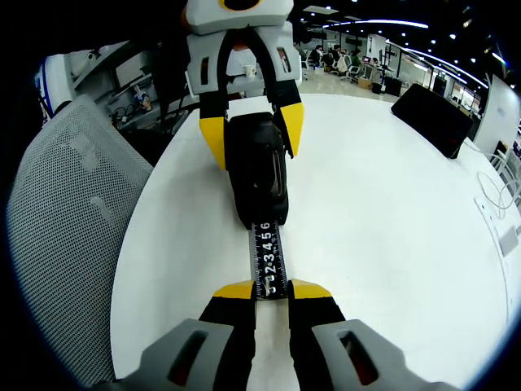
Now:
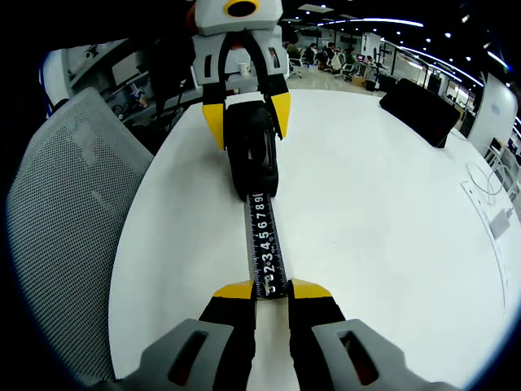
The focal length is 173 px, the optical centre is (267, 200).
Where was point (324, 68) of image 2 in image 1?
[330, 70]
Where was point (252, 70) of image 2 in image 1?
[259, 73]
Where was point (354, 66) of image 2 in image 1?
[360, 68]
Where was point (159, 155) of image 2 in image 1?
[158, 167]
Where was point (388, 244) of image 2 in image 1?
[402, 271]
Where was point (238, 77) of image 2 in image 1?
[244, 80]
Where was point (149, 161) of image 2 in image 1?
[148, 173]
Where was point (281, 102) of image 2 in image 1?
[292, 115]
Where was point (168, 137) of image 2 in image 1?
[169, 146]
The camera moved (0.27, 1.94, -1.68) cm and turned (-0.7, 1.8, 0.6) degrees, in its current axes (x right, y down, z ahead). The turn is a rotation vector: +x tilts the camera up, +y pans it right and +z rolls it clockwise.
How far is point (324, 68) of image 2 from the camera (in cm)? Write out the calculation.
Match in image 1: (330, 70)
Lens distortion: too large to triangulate
Depth ≈ 364.7 cm
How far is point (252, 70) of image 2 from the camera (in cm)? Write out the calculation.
Match in image 1: (259, 73)
Lens distortion: too large to triangulate
Depth ≈ 94.6 cm
